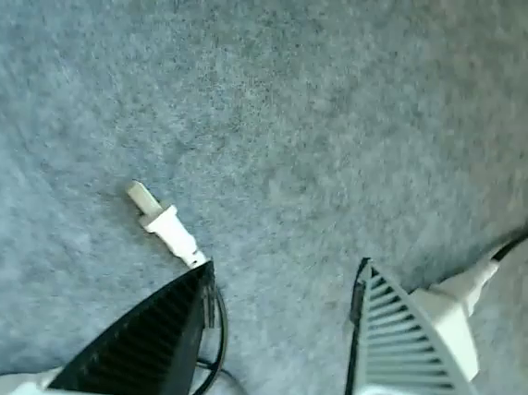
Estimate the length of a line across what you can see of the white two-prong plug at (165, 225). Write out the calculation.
True span ~ 1.4 cm
Endpoints: (156, 236), (176, 212)
Apparent span = sqrt((176 - 156)**2 + (236 - 212)**2) = 31 px
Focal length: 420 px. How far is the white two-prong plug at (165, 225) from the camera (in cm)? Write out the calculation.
Distance = focal length * true span / apparent span = 420 * 1.4 / 31 = 19.0 cm
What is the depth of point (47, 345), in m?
0.179
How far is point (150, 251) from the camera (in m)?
0.186
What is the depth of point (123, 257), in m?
0.183
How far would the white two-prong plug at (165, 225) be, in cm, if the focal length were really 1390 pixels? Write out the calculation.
Distance = focal length * true span / apparent span = 1390 * 1.4 / 31 = 62.8 cm
